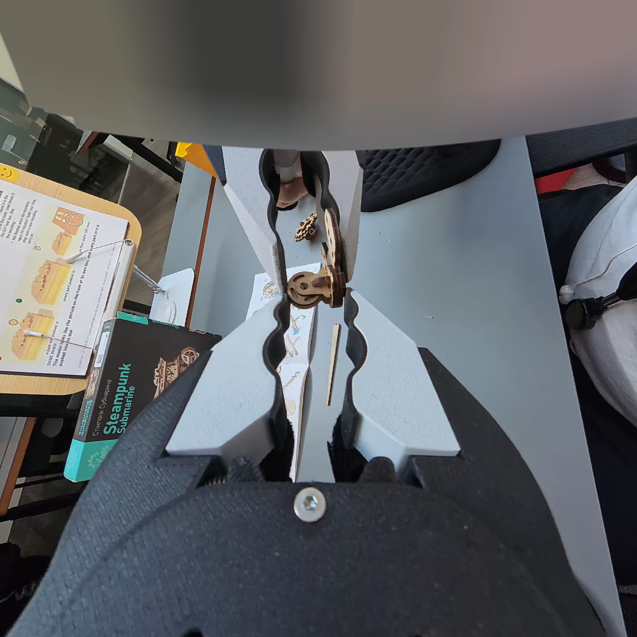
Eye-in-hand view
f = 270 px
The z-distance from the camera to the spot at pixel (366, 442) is 7.0 centimeters.
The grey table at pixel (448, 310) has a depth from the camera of 28.6 centimeters.
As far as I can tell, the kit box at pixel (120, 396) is 34.0 centimeters from the camera.
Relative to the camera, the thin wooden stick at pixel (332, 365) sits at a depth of 34.5 centimeters.
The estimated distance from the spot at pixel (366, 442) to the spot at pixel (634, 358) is 30.0 centimeters.
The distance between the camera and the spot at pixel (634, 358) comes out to 22.7 centimeters.
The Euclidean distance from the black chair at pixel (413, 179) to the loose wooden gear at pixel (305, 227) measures 16.1 centimeters.
